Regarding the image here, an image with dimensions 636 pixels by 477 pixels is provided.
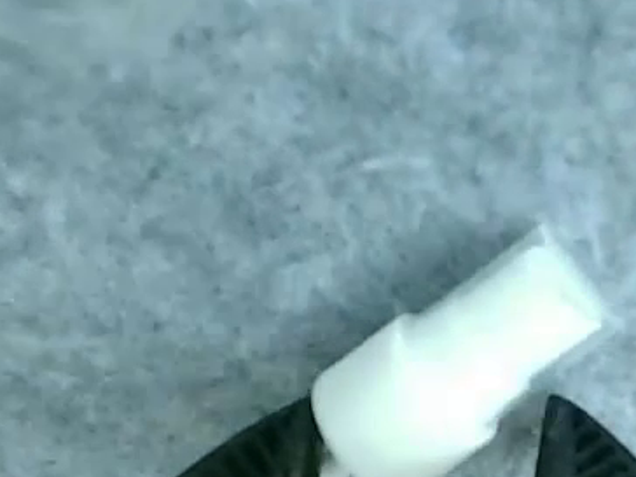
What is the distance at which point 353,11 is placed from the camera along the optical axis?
0.102 meters

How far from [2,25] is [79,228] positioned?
3.0 cm

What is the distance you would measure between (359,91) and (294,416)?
46 mm

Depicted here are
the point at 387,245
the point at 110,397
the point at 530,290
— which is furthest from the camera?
the point at 110,397

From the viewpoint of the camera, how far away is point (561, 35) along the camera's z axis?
98mm

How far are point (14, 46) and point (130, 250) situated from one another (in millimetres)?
32

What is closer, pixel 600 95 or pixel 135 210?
pixel 600 95

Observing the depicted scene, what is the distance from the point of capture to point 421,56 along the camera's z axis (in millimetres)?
103

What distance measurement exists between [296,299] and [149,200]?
0.026 metres

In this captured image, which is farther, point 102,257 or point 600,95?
point 102,257

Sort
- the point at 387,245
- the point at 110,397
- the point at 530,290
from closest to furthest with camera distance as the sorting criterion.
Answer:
the point at 530,290 < the point at 387,245 < the point at 110,397

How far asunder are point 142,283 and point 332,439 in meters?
0.041

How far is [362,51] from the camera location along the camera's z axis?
10.4 centimetres

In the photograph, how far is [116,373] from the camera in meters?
0.135

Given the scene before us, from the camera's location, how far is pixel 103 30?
10.9 centimetres

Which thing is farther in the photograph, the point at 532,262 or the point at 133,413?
the point at 133,413

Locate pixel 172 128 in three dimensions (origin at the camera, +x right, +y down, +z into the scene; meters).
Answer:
(-0.020, -0.015, 0.114)

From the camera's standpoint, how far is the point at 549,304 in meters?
0.094

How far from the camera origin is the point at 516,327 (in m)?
0.096

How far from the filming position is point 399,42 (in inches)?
4.03

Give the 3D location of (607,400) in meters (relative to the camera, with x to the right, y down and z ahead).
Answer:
(0.045, 0.025, 0.119)

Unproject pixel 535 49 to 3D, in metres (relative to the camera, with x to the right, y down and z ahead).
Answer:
(0.028, -0.024, 0.099)

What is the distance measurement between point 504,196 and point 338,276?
2.8 centimetres
